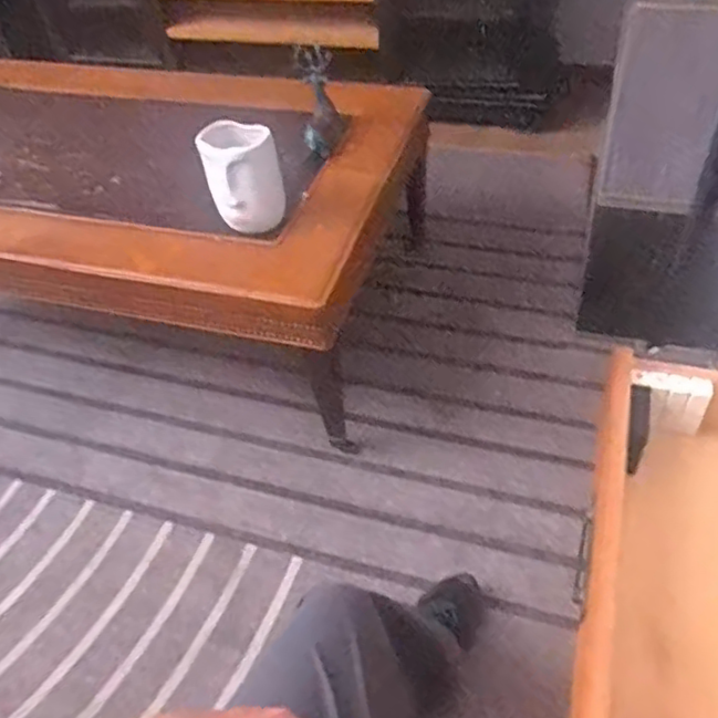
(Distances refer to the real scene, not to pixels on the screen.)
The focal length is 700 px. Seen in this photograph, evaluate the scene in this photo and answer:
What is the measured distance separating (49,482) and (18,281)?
46.1cm

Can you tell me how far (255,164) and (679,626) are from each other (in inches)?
36.68

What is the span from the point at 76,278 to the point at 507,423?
0.943 metres

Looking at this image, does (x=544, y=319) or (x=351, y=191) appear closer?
(x=351, y=191)

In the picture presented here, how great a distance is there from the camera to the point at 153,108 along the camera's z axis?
1620 mm

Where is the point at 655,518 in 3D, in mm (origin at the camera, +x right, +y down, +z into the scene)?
(325, 173, 776)

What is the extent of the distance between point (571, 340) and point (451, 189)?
53.4cm

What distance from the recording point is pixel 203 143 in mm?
1249

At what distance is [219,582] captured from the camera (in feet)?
4.452

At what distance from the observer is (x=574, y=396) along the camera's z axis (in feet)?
4.864

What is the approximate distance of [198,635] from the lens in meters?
1.312

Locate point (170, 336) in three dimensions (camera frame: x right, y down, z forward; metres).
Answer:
(-0.472, -0.058, 1.757)

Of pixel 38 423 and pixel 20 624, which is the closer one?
pixel 20 624

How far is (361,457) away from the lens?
5.004 feet

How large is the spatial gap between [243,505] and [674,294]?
3.294ft

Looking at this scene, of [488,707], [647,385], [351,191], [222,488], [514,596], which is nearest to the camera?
[647,385]

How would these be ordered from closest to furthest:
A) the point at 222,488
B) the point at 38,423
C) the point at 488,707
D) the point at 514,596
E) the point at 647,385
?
the point at 647,385 → the point at 488,707 → the point at 514,596 → the point at 222,488 → the point at 38,423

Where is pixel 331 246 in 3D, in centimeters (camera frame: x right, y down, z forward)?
(-5.6, -23.1, 141.0)

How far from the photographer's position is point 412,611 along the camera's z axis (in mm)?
1223

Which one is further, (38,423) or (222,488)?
(38,423)

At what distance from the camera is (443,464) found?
1476mm

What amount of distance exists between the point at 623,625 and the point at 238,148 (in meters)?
0.915

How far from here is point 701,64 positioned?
1.151 m
